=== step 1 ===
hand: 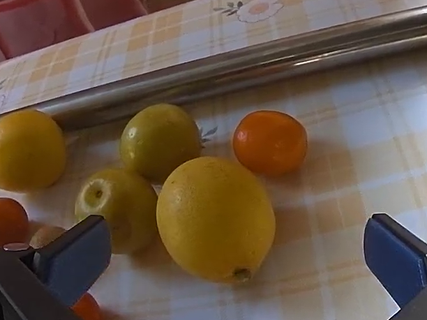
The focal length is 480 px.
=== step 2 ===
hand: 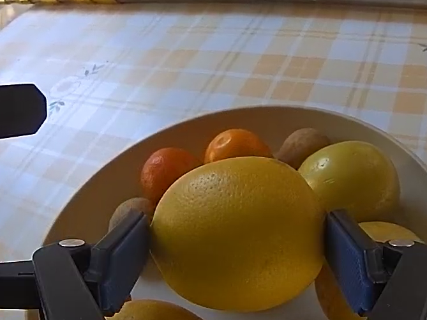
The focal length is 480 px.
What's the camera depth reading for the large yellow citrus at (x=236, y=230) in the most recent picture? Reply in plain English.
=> I'd estimate 4.6 in.
